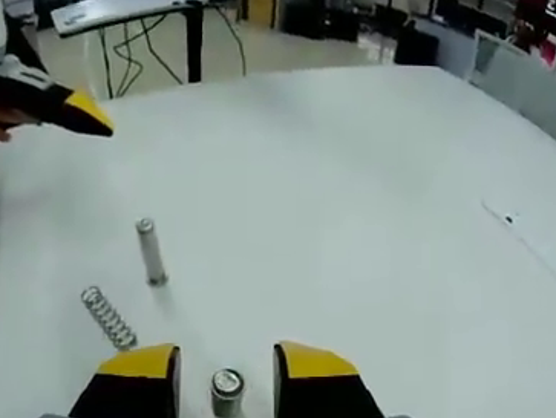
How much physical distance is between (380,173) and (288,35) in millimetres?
4945

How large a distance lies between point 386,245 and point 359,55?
14.965ft

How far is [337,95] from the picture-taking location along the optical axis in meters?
0.553

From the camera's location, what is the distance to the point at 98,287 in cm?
21.0

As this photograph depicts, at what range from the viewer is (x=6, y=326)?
6.43 inches

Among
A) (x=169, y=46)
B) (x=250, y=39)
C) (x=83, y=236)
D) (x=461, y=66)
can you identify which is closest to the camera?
(x=83, y=236)

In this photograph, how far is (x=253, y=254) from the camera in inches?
10.11

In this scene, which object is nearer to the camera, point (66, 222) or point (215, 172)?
point (66, 222)

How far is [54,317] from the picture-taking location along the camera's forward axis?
0.181 meters

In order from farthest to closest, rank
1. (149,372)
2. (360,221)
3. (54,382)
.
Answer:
(360,221) > (54,382) > (149,372)

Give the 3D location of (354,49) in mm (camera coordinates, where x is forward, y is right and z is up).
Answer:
(4455, 1260, 2387)

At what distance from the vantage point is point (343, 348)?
0.669ft

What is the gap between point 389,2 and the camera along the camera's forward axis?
4178 millimetres

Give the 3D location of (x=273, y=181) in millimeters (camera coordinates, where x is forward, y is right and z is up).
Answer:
(335, -4, 28)

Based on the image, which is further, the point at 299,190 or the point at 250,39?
the point at 250,39

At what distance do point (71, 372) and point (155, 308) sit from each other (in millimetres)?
76

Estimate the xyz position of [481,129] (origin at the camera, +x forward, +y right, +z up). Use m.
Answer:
(0.565, 0.433, 0.158)

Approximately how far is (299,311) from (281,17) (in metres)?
5.218

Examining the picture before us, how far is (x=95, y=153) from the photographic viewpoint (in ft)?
1.116

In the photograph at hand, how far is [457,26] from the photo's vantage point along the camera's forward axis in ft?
11.859

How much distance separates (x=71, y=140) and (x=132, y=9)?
0.782ft

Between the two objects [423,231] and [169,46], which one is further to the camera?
[169,46]

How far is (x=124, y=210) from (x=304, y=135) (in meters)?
0.247
